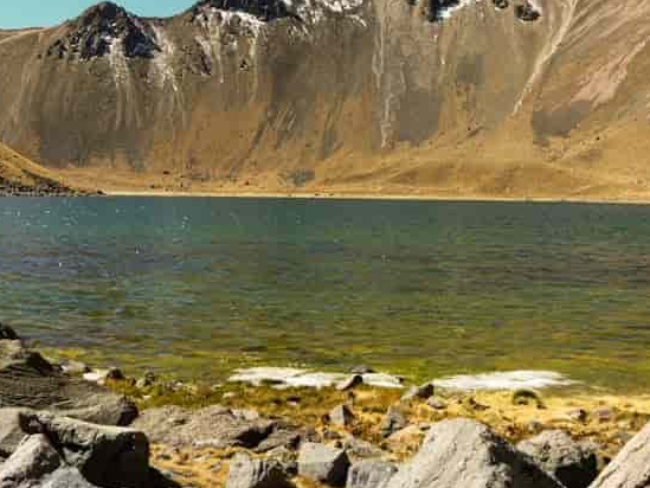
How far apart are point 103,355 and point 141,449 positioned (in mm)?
15998

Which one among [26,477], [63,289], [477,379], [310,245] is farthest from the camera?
[310,245]

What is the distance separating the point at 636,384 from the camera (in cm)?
2538

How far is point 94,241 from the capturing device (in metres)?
78.0

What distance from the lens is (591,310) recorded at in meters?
39.1

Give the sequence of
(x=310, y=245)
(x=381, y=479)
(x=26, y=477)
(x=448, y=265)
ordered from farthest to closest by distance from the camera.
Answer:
(x=310, y=245) → (x=448, y=265) → (x=381, y=479) → (x=26, y=477)

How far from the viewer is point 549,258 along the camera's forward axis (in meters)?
63.7

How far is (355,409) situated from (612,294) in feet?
91.2

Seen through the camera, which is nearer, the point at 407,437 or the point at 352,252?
the point at 407,437

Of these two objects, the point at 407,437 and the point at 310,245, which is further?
the point at 310,245

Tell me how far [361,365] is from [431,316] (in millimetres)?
10321

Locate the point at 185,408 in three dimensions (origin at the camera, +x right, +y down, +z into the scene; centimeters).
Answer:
(-369, 432, 2063)

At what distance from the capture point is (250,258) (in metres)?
62.7

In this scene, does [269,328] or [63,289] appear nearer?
[269,328]

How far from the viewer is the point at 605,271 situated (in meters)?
54.9

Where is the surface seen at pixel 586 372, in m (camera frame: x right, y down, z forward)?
(8.84, 4.34, 26.89)

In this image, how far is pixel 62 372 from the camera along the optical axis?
19992 millimetres

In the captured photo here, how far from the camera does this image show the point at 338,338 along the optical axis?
3267cm

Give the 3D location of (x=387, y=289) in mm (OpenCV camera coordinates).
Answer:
(3693, 2700, 46550)

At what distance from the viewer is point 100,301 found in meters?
40.9

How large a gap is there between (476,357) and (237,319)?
12045 mm

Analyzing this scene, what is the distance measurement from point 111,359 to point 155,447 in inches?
457

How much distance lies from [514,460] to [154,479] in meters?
8.22
